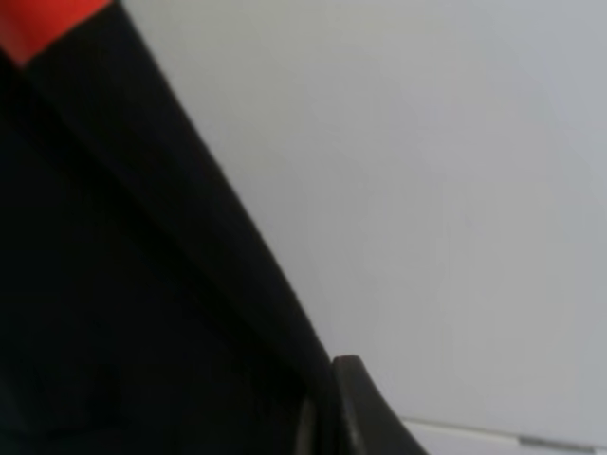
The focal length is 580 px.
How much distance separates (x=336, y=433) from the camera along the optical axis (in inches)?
3.78

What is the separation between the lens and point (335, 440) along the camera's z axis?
0.319 feet

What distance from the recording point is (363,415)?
0.092 meters

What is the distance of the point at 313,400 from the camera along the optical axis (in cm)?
9.9

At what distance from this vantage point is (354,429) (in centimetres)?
8.7

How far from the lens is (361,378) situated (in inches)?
4.06

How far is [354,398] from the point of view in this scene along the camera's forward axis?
3.80 inches

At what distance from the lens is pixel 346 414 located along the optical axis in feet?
0.302

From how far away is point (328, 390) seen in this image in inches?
4.10
